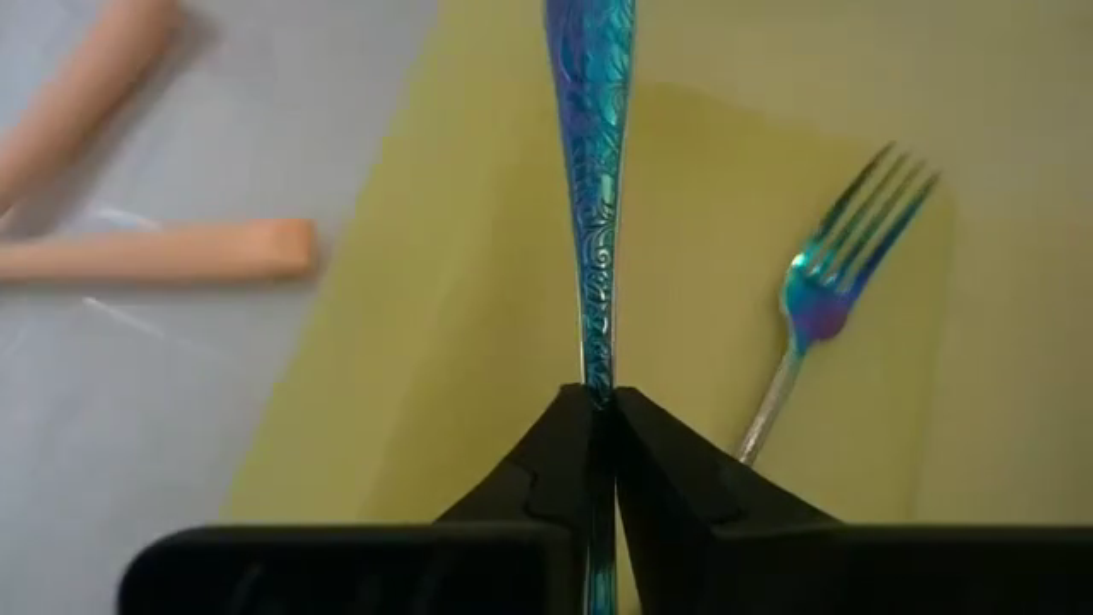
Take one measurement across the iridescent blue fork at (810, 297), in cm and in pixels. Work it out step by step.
True size ~ 2.3 cm
Edge pixels: (784, 280), (844, 320)
Size in pixels = sqrt((844 - 784)**2 + (320 - 280)**2) = 72 px
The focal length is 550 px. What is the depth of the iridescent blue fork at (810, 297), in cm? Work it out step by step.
Distance from the camera = focal length * true size / size in pixels = 550 * 2.3 / 72 = 17.6 cm
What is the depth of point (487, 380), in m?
0.17
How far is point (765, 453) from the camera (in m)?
0.17
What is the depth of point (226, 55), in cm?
19.8
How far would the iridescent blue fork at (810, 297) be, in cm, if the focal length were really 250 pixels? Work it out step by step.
Distance from the camera = focal length * true size / size in pixels = 250 * 2.3 / 72 = 8.0 cm
